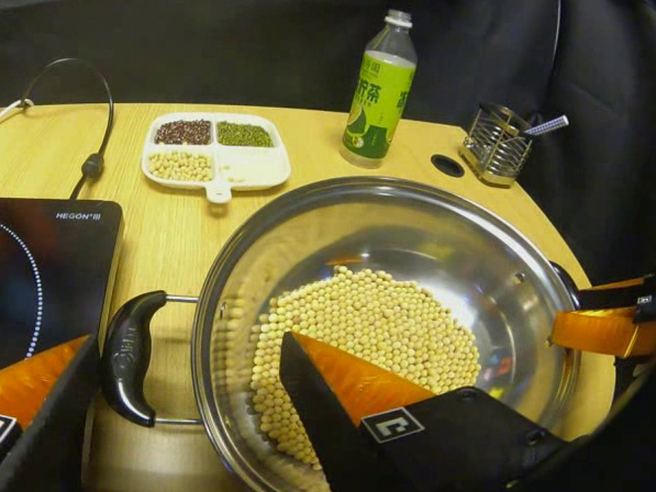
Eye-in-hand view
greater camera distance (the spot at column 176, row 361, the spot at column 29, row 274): spot at column 176, row 361
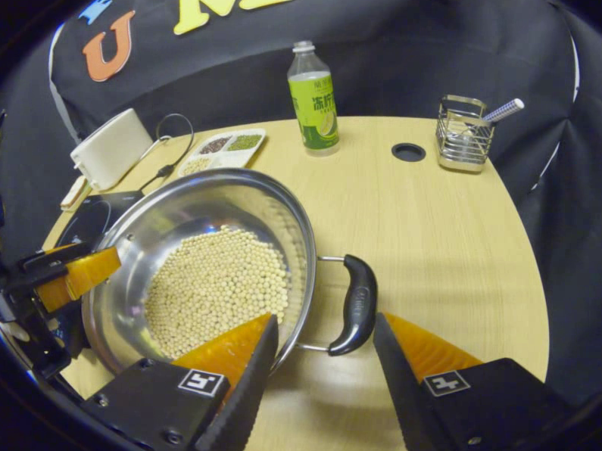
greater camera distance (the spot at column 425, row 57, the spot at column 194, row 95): spot at column 194, row 95
